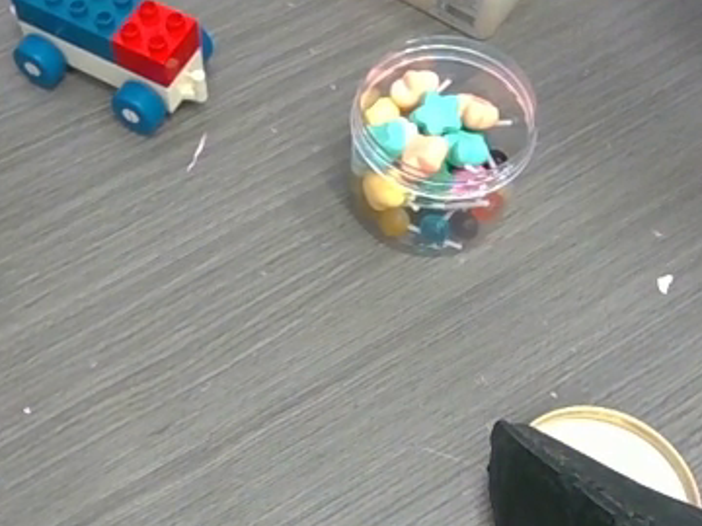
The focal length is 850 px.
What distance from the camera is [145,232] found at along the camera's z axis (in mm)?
416

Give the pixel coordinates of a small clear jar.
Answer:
(441, 139)

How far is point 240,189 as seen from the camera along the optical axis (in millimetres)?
432

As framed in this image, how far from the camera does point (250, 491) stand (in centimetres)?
35.9

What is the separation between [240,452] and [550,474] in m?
0.264

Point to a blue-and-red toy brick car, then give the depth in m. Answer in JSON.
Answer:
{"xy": [110, 34], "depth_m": 0.415}

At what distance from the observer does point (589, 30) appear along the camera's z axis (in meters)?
0.498

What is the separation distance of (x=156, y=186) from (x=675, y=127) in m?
0.273

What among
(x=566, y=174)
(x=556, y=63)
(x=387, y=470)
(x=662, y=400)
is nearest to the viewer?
(x=387, y=470)

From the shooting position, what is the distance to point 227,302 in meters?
0.401

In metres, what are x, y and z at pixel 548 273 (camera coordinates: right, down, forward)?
(0.094, 0.006, 0.422)

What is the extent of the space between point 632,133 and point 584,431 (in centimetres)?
17.0

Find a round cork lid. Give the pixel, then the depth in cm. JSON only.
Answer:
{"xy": [632, 443], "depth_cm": 38.2}

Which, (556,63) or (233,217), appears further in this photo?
(556,63)

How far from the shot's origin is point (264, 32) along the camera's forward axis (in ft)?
1.582

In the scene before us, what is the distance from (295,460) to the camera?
36.7cm

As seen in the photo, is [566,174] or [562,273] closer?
[562,273]

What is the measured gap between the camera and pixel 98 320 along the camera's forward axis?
39.1cm

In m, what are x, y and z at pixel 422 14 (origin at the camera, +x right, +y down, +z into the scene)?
(0.038, -0.139, 0.496)

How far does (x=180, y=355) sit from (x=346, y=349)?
0.078 meters
